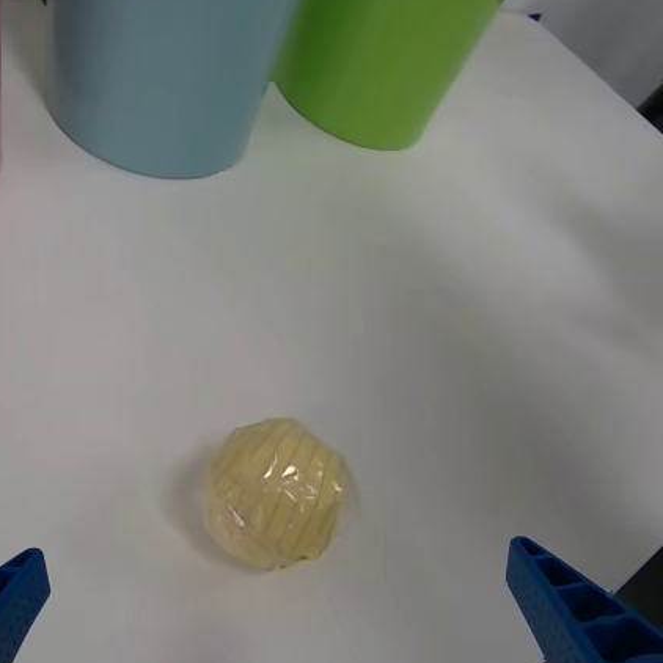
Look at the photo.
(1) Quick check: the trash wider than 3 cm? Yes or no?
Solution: yes
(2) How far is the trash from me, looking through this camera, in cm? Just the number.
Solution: 26.6
